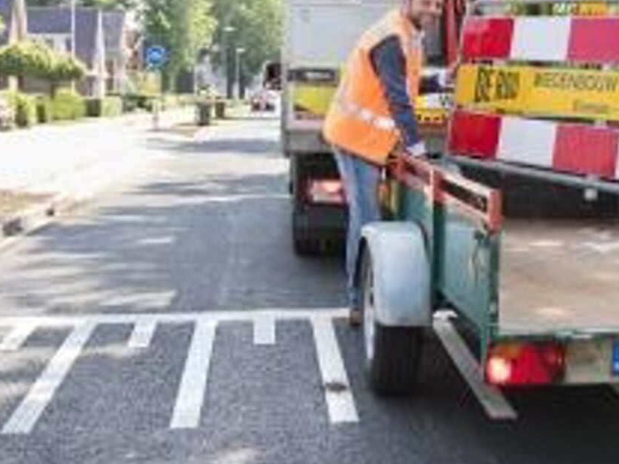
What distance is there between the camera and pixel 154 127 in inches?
1744

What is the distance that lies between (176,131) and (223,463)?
38.1m

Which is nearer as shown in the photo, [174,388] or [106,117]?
[174,388]

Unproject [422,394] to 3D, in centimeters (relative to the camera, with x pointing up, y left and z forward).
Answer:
(-84, -58, 631)

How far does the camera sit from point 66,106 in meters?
50.7

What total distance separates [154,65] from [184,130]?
4.16 meters

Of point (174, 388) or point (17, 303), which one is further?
point (17, 303)

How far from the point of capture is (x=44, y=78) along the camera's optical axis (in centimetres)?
6558

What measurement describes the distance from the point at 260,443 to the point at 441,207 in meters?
1.33

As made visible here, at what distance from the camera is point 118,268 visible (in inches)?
430

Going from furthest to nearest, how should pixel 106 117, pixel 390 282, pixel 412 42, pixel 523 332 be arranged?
pixel 106 117, pixel 412 42, pixel 390 282, pixel 523 332

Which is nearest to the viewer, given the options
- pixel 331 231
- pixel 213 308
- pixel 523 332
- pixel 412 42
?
pixel 523 332

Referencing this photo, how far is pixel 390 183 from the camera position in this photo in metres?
7.04

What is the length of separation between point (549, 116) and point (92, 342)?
320cm

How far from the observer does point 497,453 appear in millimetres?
5360

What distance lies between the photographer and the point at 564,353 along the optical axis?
468cm

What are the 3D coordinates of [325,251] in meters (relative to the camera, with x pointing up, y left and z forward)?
(-0.18, -0.16, 11.46)

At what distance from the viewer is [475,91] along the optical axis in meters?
7.15

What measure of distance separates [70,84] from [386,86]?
6762 centimetres

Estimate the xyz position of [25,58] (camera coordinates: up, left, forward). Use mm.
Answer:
(8591, 13910, 62111)

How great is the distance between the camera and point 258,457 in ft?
17.7

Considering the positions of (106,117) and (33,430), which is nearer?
(33,430)

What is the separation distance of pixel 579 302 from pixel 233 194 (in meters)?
13.3
